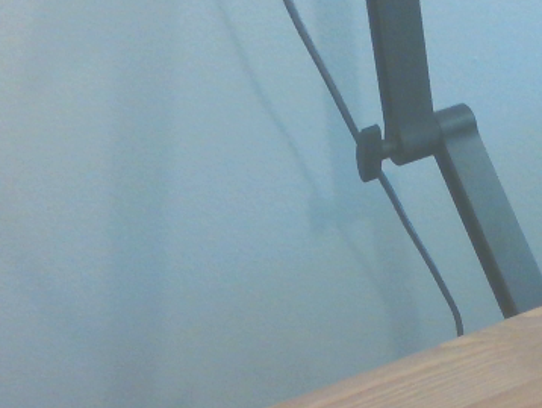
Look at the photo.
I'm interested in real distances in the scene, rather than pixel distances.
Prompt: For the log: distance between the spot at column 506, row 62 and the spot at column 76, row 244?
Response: 383 mm

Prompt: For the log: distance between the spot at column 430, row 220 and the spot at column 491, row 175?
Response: 259 mm

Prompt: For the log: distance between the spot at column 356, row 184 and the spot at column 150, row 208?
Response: 181 mm

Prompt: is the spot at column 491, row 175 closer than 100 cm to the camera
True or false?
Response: true

